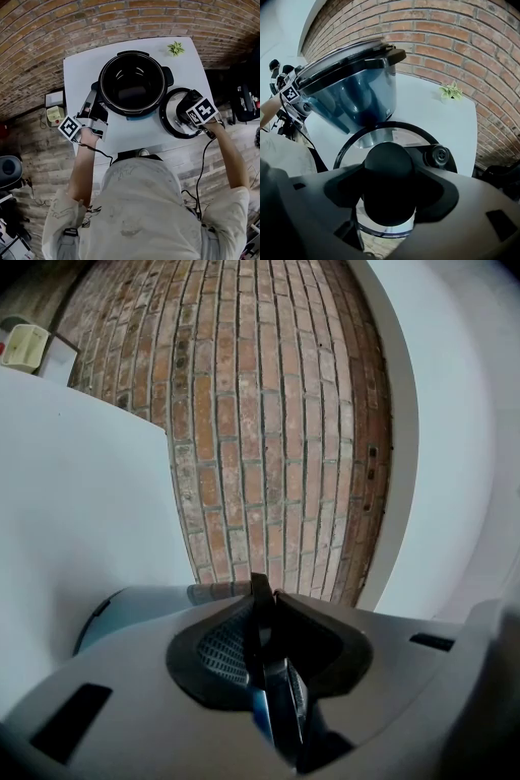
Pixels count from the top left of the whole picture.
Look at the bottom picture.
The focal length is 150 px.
Query: Determine whether point 389,441 is positioned at a distance of less than 200 millimetres from the camera. Answer in JSON.
Result: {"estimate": false}
Query: How far does point 240,559 lie from the point of view of this shot? I need it in millimetres. Answer in JSON.
Result: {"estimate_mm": 465}
Query: Work out how far point 360,601 is from the camera's viewpoint. I need it in millimetres. Answer in JSON.
Result: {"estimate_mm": 558}
